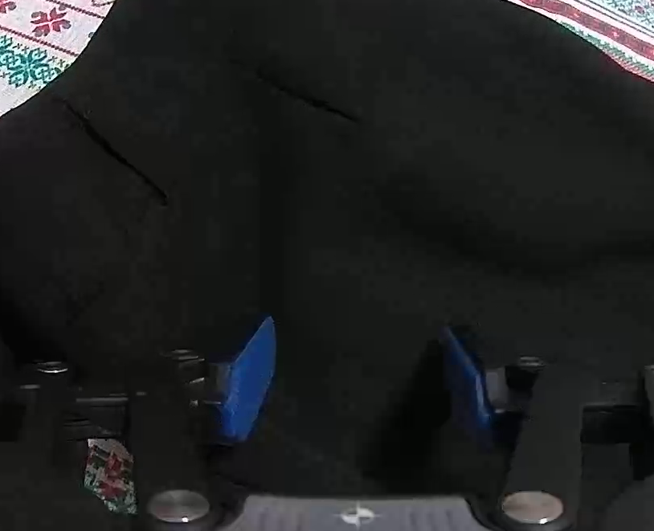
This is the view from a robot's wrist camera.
Q1. The point at (567, 290) — depth? Reply in plain English.
A1. Close to 17.5cm.

Q2. Check: the point at (304, 488) nearer than 30cm to camera?
A2. Yes.

Q3. Camera-to-point at (202, 253) range? Reply in plain English.
A3. The camera is 15.7cm from the point at (202, 253).

